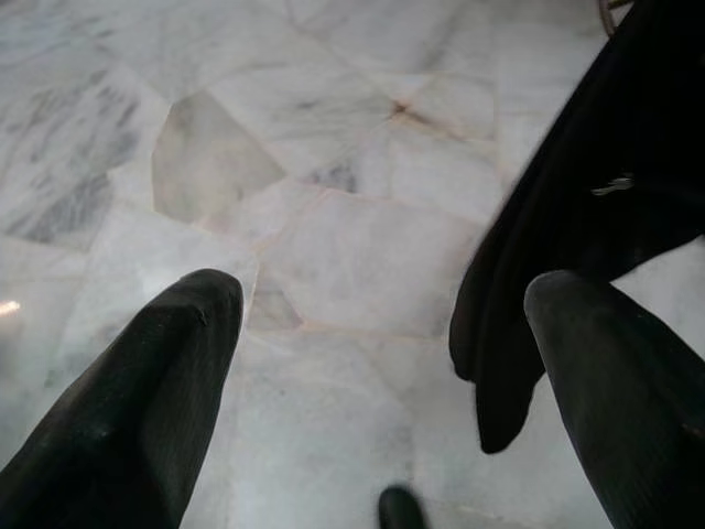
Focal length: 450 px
Point 225,360 vs point 438,461: is the first one nearer the camera? Reply YES or NO.
YES
Less than 4 centimetres from the camera: is that where point 130,366 is? Reply YES or NO.
NO
Is point 115,312 less than 99 centimetres out from the lens? Reply YES or NO.
YES
How far is point 592,313 from me, looking through this camera? (Unit: cm)
7.9
point 100,314 vs point 576,407, which is further away
point 100,314
